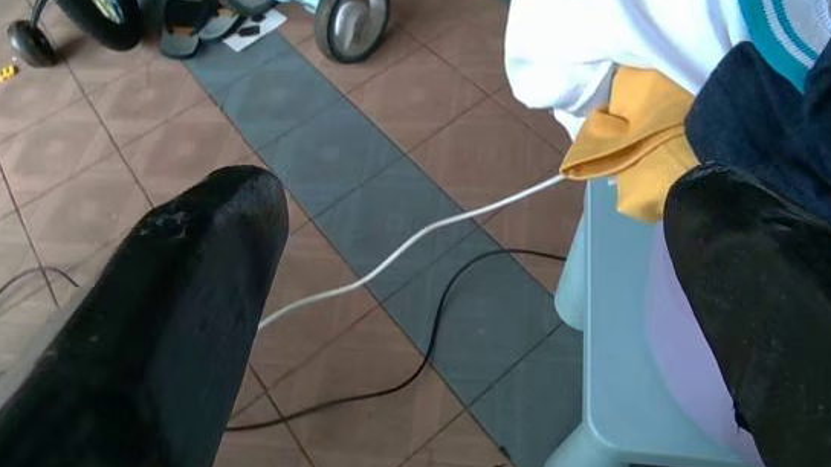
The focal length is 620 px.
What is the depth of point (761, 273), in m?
0.07
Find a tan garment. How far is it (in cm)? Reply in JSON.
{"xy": [636, 141], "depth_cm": 25.6}
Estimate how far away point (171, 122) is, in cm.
111.3
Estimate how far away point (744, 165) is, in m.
0.22
